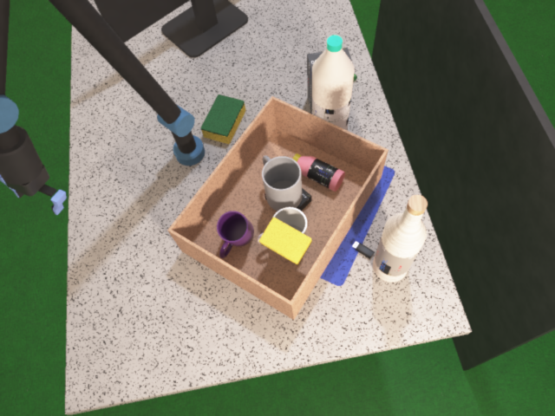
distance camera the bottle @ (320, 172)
around 1089 millimeters
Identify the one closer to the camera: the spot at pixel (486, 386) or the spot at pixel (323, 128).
the spot at pixel (323, 128)
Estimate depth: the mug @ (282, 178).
around 1095 millimeters
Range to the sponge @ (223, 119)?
around 1189 millimeters
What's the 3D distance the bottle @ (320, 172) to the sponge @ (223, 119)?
around 292 millimeters
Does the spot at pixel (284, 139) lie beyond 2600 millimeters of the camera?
no
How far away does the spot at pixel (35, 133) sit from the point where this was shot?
around 2356 millimeters
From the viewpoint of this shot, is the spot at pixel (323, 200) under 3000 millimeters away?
yes
